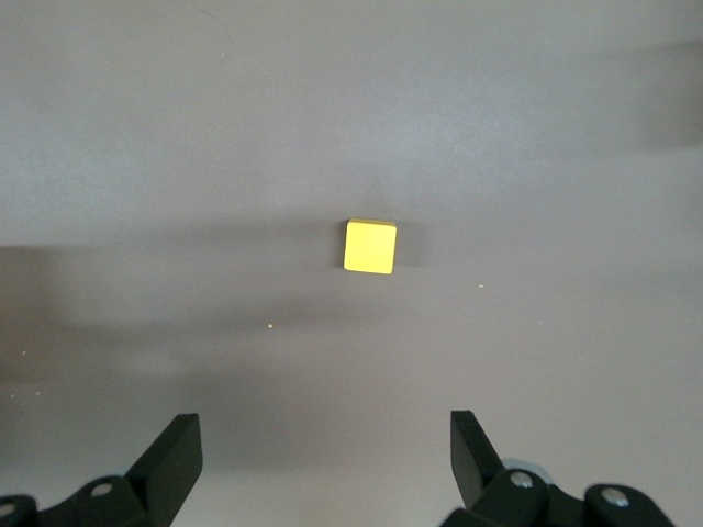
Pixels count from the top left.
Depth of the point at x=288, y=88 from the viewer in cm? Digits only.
44.7
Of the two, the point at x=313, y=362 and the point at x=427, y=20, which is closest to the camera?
point at x=427, y=20
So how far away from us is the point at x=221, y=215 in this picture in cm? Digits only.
47.8
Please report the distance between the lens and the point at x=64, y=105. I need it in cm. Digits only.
46.1
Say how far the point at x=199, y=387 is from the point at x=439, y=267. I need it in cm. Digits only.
32.5
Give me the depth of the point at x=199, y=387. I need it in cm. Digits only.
52.1
